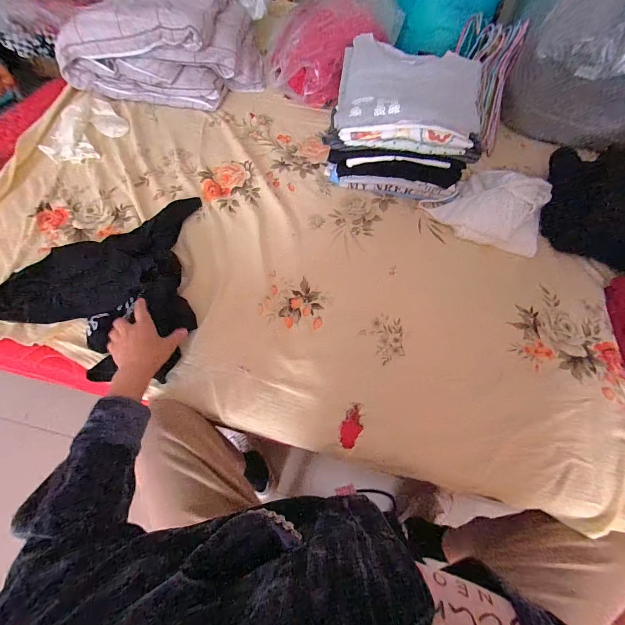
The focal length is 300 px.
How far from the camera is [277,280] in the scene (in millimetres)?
618

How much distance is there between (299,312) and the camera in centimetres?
58.9

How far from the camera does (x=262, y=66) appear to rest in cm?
104.9

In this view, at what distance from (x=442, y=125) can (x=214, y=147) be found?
593 mm

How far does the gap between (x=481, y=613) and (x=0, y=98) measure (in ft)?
9.52

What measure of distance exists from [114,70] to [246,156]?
1.796ft

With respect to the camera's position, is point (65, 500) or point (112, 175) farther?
point (112, 175)

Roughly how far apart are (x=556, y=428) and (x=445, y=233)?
43.5 cm

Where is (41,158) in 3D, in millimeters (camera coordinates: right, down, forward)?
(-717, -406, 782)

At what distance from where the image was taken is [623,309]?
55.6cm

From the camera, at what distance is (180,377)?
0.51 m

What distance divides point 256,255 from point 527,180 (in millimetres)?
619

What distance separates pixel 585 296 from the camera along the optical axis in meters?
0.60

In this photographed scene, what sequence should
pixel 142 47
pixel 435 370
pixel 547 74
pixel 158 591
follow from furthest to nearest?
pixel 142 47, pixel 547 74, pixel 435 370, pixel 158 591

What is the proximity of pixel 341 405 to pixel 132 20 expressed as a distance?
119.3 centimetres

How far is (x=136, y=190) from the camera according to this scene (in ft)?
2.40

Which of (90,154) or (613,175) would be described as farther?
(90,154)

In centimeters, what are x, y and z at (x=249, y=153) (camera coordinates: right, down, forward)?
(-17.5, -44.3, 82.3)

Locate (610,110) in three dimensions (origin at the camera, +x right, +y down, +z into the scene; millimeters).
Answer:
(642, -437, 638)

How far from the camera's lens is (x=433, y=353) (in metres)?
0.56

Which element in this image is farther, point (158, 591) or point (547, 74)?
point (547, 74)

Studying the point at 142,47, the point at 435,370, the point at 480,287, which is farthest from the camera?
the point at 142,47

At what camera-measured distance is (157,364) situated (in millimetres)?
431
